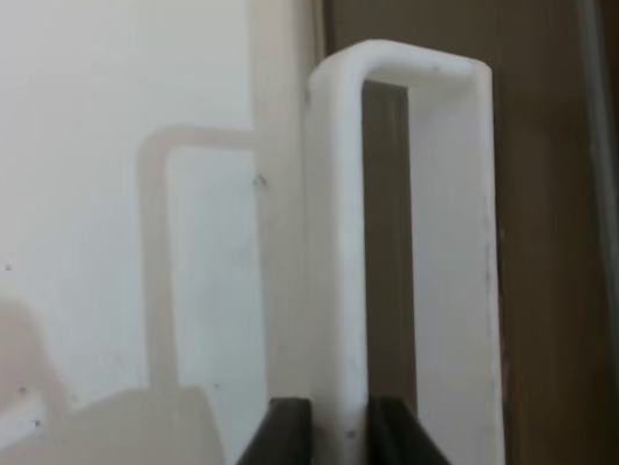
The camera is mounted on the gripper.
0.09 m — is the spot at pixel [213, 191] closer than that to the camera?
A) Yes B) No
B

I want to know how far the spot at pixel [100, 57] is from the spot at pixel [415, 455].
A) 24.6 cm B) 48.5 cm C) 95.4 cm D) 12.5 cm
D

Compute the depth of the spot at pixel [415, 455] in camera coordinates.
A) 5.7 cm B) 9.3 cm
B

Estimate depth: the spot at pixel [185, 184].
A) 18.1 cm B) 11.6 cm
A

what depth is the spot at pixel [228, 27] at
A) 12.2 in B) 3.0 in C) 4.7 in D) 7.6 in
D

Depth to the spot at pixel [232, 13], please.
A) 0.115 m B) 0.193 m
B

